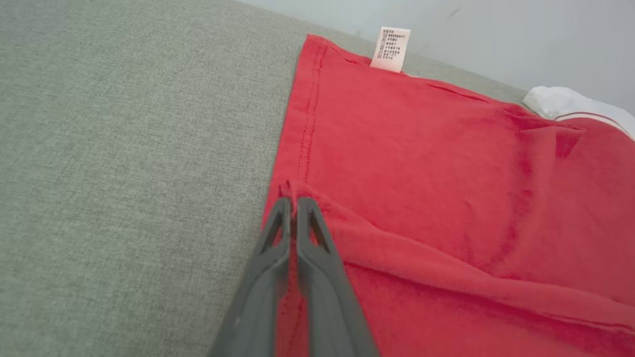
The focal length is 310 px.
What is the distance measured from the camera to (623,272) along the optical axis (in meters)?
0.183

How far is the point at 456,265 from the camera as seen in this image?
0.143 meters

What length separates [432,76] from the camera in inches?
11.01

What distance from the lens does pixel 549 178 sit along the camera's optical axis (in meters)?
0.207

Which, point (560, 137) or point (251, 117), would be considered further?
point (560, 137)

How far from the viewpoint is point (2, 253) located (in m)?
0.102

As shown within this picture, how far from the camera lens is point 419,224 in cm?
16.2

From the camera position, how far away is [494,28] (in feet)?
1.484

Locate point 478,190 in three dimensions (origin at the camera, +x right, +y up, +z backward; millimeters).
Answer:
(95, -7, -192)

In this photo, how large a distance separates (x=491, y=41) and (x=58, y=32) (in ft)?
1.712

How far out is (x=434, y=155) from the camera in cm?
19.8

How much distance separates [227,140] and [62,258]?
89mm

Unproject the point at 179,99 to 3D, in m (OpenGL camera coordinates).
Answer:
(-0.079, 0.045, -0.168)

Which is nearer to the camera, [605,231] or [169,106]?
[169,106]

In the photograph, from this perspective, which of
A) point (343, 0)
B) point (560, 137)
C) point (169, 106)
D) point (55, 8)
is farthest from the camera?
point (343, 0)

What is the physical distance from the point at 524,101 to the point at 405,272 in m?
0.266

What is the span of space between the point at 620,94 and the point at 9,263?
77.7cm

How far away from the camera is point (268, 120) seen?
0.580 ft

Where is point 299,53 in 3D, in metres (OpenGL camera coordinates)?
(-0.015, 0.096, -0.234)

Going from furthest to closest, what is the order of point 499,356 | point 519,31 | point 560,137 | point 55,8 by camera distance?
point 519,31 → point 560,137 → point 55,8 → point 499,356

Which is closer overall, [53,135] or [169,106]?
[53,135]

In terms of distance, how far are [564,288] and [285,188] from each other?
14.1cm

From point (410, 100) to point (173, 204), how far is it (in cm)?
17.6
